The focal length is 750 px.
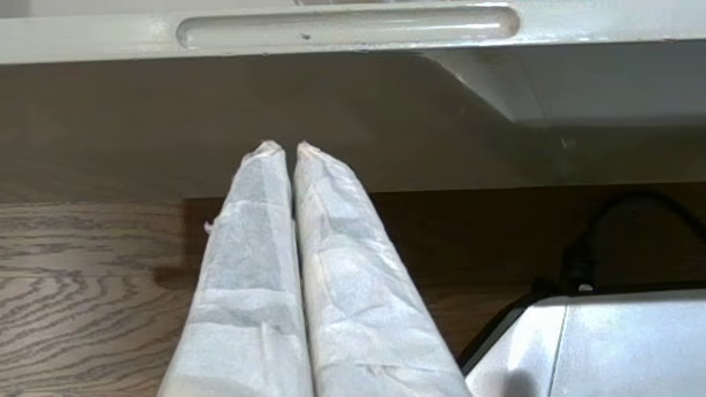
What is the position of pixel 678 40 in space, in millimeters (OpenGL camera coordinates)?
(115, 56, -290)

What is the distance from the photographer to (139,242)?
2.764ft

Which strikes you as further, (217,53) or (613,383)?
(613,383)

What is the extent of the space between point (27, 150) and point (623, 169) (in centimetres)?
32.9

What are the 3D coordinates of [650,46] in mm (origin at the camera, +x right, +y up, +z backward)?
(106, 55, -294)

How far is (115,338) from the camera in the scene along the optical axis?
81.5cm

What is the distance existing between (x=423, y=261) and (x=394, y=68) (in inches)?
23.71

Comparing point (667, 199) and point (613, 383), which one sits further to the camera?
point (667, 199)

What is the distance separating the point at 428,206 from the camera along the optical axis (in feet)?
2.90

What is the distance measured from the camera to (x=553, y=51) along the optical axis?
0.29 m

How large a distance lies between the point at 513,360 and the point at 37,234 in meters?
0.55

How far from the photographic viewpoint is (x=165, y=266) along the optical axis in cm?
84.0

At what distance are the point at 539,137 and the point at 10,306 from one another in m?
0.66

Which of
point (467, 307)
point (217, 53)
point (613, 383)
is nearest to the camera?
point (217, 53)

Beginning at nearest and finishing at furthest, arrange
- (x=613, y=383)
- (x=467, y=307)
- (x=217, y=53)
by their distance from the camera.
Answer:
1. (x=217, y=53)
2. (x=613, y=383)
3. (x=467, y=307)

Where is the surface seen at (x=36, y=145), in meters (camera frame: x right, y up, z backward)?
(-0.153, 0.026, -0.343)

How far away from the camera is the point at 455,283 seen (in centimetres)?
87.8

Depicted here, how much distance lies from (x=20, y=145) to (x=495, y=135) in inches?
9.09

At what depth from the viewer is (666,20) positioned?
0.953 feet

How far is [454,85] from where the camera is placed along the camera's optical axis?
0.31m

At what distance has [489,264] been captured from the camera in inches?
34.89

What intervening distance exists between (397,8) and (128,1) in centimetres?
28.0

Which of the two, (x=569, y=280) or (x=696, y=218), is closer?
(x=569, y=280)
